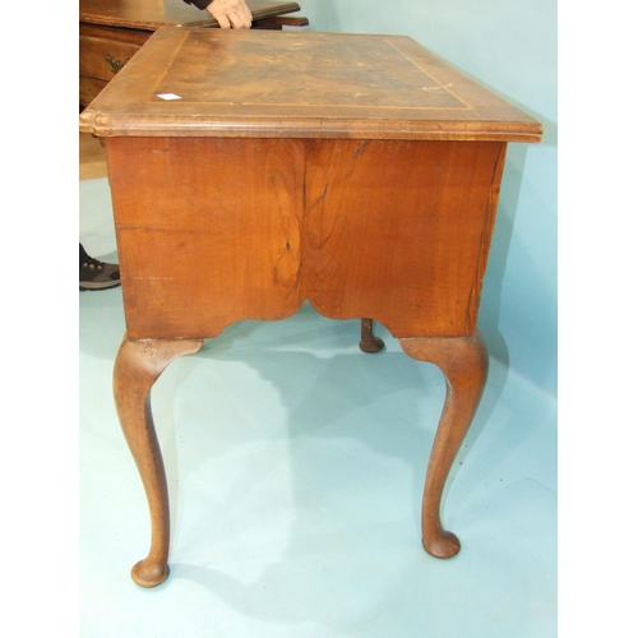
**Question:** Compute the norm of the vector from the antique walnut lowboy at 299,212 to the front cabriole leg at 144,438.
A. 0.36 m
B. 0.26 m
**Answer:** A. 0.36 m

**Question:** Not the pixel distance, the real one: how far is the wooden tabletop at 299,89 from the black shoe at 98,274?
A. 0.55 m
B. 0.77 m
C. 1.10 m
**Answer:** C. 1.10 m

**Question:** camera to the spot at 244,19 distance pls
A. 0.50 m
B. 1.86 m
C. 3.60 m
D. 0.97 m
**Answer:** B. 1.86 m

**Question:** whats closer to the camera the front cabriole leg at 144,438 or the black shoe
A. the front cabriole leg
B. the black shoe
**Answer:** A. the front cabriole leg

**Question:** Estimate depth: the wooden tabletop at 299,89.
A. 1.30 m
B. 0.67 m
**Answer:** A. 1.30 m

